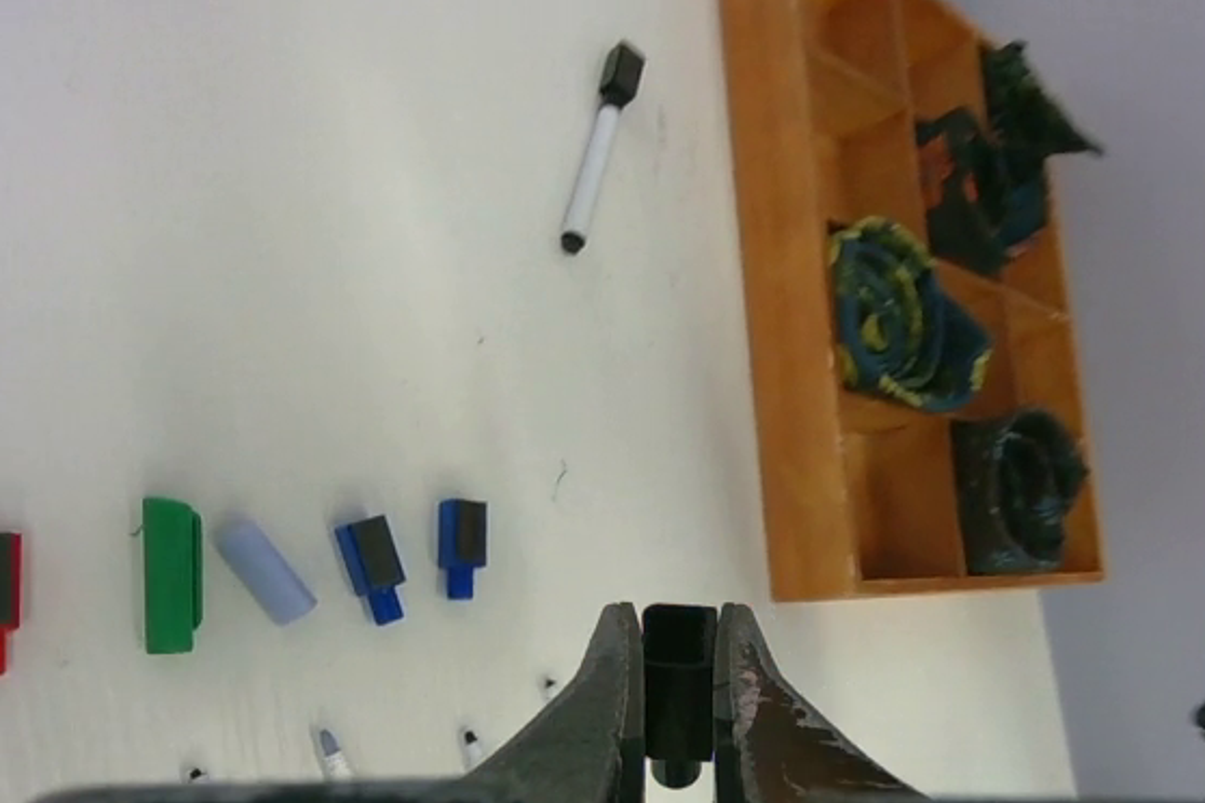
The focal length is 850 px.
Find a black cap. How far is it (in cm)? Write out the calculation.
Location: (625, 63)
Opposite edges: (613, 103), (630, 45)
Size in pixels = √((630 - 613)² + (103 - 45)²) = 60 px
Physical size ≈ 2.7 cm
Depth = focal length · physical size / size in pixels = 850 · 2.7 / 60 = 38.2 cm
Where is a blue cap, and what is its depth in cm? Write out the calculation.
Location: (240, 542)
Opposite edges: (226, 525), (299, 616)
Size in pixels = √((299 - 226)² + (616 - 525)²) = 117 px
Physical size ≈ 3.3 cm
Depth = focal length · physical size / size in pixels = 850 · 3.3 / 117 = 24.0 cm
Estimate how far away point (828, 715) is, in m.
0.405
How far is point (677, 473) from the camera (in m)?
0.362
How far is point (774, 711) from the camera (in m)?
0.095
